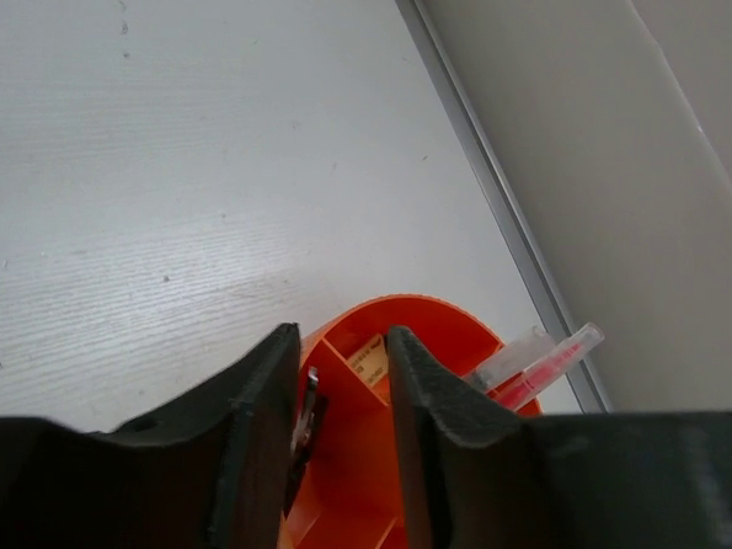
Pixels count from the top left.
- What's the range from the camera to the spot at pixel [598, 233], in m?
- 0.441 meters
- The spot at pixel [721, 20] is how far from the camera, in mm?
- 339 millimeters
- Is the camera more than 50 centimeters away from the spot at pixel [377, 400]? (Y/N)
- N
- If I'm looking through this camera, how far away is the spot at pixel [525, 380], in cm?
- 18.7 centimeters
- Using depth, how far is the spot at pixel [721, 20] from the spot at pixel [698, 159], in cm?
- 9.5 centimeters
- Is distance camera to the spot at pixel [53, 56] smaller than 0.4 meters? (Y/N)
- Y
